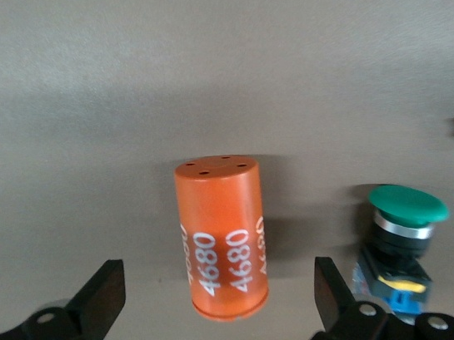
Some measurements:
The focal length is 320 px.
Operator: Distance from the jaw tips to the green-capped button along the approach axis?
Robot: 0.7 cm
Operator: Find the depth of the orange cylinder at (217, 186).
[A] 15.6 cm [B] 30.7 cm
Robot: [A]
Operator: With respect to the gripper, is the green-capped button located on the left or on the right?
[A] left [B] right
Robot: [B]
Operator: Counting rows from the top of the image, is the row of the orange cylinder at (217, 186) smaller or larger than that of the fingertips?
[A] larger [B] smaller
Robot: [B]
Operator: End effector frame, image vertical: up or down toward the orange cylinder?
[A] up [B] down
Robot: [A]
